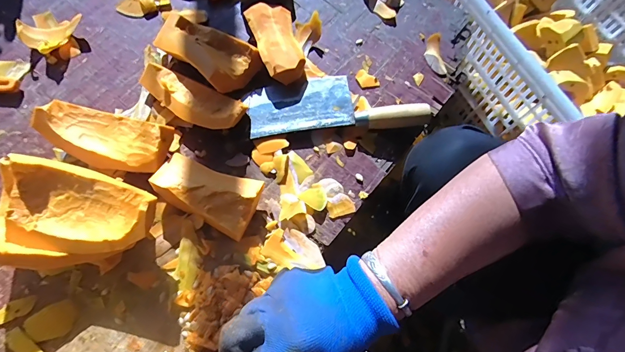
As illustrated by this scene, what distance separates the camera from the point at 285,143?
447 millimetres

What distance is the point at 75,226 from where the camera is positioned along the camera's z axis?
0.354 meters

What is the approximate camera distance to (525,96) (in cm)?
63.3

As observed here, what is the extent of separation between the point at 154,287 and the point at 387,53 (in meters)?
0.448

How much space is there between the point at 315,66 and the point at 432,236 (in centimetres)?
31.6

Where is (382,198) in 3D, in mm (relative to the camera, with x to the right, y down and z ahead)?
(162, 53, 776)

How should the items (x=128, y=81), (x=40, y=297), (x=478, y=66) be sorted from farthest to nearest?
(x=478, y=66) → (x=128, y=81) → (x=40, y=297)

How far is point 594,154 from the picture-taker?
0.791 ft

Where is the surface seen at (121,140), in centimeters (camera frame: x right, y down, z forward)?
(-23.9, -4.5, 41.7)

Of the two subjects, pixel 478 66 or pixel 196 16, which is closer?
pixel 196 16

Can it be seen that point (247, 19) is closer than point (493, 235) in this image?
No

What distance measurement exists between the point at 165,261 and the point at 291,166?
19.2 cm

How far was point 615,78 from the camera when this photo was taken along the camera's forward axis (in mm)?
693

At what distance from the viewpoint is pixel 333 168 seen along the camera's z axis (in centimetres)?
44.9

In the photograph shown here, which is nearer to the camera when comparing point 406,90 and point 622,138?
point 622,138

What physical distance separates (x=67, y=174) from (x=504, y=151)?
0.437 meters

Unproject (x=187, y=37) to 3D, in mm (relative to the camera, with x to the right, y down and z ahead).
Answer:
(-170, -187, 451)

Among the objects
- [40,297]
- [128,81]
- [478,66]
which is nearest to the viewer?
[40,297]

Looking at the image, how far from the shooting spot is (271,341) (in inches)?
9.42

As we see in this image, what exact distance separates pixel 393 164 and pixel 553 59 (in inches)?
18.51

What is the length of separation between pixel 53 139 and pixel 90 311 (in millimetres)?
209

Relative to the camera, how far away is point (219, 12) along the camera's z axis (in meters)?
0.528

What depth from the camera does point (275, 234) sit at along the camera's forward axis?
407mm
